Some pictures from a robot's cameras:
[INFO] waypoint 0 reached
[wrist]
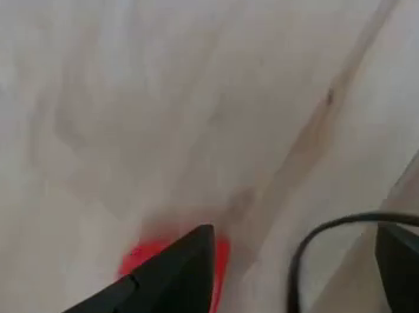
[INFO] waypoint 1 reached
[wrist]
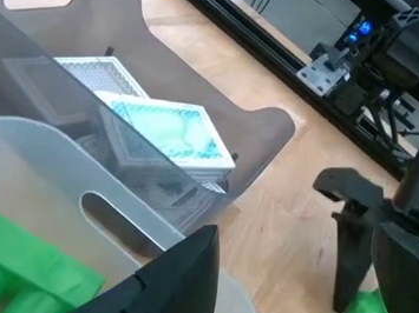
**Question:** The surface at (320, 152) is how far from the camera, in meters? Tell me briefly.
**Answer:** 0.46 metres or so.

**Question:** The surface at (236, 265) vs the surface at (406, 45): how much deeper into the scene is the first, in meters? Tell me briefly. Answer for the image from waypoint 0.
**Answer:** The surface at (236, 265) sits 0.03 metres further back.

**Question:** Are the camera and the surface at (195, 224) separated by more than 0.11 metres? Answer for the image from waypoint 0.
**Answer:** yes

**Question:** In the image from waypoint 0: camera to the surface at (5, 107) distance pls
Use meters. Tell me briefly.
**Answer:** Roughly 0.16 metres from the viewpoint.

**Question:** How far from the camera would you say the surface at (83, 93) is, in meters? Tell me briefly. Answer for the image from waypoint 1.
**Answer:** Looks like 0.21 metres.

